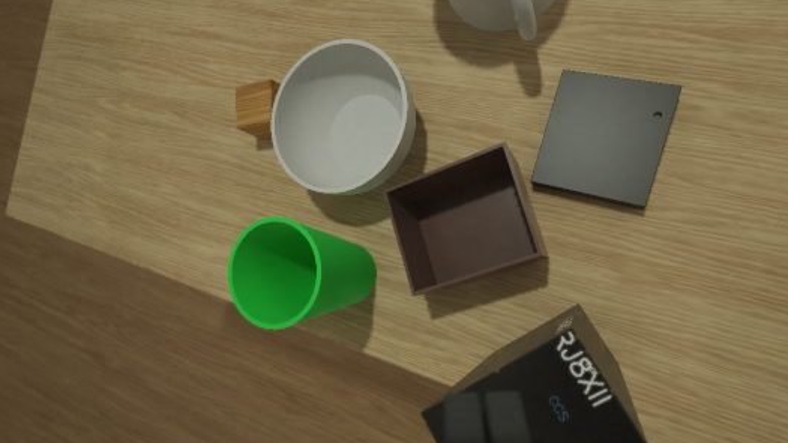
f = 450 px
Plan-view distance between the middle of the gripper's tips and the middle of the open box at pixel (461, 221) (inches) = 3.2
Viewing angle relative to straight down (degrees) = 25
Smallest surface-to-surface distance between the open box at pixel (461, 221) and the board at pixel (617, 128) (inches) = 0.2
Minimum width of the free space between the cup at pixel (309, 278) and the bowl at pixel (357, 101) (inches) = 1.0
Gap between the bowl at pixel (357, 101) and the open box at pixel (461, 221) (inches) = 0.4
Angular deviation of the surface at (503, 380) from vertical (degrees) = 89
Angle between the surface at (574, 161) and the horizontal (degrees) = 0
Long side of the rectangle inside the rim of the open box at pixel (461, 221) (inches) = 3.1
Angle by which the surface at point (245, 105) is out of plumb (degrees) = 90
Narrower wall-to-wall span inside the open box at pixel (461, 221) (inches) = 2.6
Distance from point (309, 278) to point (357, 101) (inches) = 5.5
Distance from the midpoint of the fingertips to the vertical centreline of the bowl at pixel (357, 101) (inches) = 7.6
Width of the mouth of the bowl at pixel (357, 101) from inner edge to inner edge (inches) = 3.9
